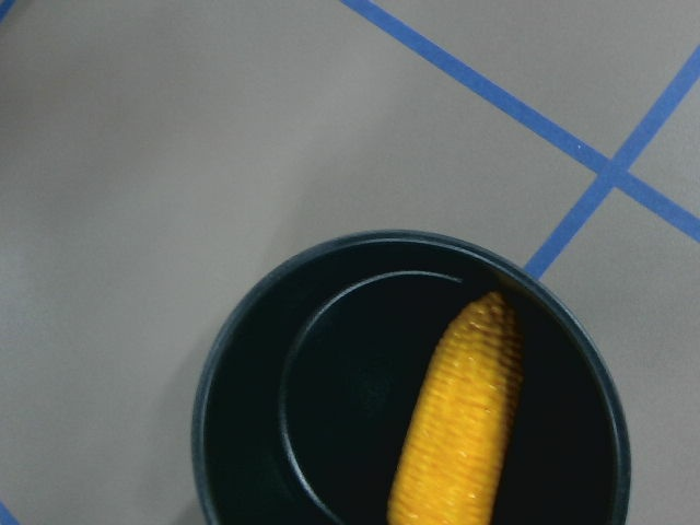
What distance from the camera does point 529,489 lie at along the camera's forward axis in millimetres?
254

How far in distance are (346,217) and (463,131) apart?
0.274 feet

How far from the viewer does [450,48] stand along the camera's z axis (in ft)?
0.971

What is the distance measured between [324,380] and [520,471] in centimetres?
11.4

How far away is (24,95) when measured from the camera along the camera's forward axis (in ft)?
1.180

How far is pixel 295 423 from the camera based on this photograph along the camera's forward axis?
291 millimetres

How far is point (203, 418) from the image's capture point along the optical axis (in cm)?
22.5

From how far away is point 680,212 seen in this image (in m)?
0.262

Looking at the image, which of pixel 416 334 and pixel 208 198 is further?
pixel 208 198

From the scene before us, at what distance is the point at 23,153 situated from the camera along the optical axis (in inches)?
13.99

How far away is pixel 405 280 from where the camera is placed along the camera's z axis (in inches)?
11.18

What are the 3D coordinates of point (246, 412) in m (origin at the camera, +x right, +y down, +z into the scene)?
(-0.054, 0.080, 0.264)

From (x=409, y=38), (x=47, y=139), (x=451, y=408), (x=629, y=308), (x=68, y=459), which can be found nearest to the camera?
(x=451, y=408)

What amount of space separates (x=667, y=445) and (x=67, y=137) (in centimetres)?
41.0

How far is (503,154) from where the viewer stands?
28.4cm

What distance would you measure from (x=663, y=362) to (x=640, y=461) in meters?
0.052

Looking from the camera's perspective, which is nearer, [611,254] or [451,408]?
[451,408]

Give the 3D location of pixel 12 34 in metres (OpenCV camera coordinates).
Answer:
(-0.247, -0.166, 0.367)

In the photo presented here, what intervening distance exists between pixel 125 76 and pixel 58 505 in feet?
0.943

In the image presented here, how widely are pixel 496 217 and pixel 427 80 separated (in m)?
0.091

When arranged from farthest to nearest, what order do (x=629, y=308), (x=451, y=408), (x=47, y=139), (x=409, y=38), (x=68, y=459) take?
(x=47, y=139) → (x=68, y=459) → (x=409, y=38) → (x=629, y=308) → (x=451, y=408)

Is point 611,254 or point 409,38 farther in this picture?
point 409,38

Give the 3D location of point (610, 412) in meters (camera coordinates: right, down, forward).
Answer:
(0.095, 0.055, 0.183)
